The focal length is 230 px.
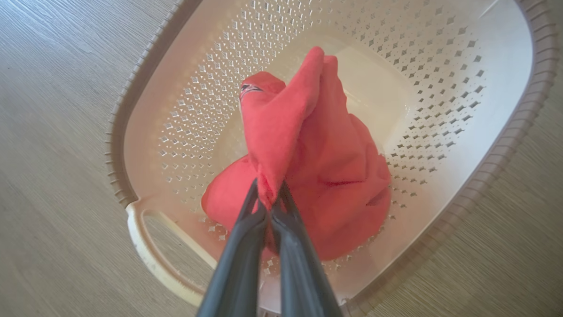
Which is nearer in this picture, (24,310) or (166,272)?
(166,272)

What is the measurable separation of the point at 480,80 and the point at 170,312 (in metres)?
0.472

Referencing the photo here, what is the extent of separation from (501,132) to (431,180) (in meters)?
0.058

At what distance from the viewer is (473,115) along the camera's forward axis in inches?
7.41

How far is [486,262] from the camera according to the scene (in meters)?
0.291

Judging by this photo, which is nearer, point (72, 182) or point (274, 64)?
point (274, 64)

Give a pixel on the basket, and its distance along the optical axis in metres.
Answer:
(447, 87), 0.217 metres

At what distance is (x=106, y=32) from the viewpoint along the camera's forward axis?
1.228ft

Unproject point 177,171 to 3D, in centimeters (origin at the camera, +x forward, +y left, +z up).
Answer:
(23.5, 10.8, -1.4)

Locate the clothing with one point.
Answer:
[334,171]

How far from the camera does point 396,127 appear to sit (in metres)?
0.287

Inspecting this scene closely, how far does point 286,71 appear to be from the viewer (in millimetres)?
288

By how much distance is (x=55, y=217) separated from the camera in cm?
37.3

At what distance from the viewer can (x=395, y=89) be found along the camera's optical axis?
0.280 metres

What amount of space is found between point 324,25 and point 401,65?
0.315ft

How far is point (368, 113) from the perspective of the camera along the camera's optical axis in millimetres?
298

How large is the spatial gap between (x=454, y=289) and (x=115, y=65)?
23.65 inches

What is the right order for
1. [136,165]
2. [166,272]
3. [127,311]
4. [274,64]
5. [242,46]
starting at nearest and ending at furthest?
[166,272] → [136,165] → [242,46] → [274,64] → [127,311]

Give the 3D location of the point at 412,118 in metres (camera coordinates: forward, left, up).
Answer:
(0.270, -0.153, 0.047)
